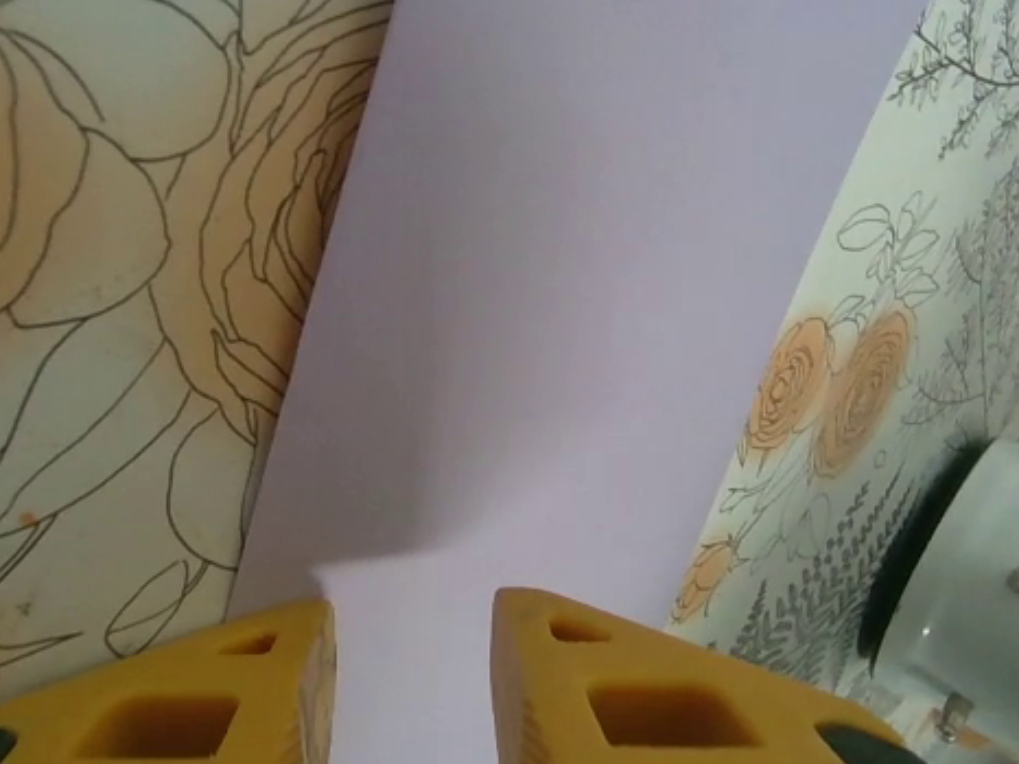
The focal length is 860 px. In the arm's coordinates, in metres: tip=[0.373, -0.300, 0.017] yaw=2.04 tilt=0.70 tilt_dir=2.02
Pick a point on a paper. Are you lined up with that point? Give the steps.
Paper: pixel (652, 22)
Going straight down, the gripper lands at: (376, 603)
Gap right in the image: about 0.039 m
Gap up in the image: about 0.060 m
Image right, in the arm's axes = (cos(yaw), sin(yaw)) = (cos(2.04), sin(2.04)) = (-0.452, 0.892)
Image up, in the arm's axes = (-sin(yaw), cos(yaw)) = (-0.892, -0.452)
Move = gap right * image right + gap up * image up = 0.039 * (-0.452, 0.892) + 0.060 * (-0.892, -0.452) = (-0.071, 0.008) m
New position = tip + move = (0.373, -0.300) + (-0.071, 0.008) = (0.302, -0.292) m
Length of the move = sqrt((-0.071)^2 + 0.008^2) = 0.071 m
Lined up (within 0.02 m)? 0.071 >= 0.02, so no
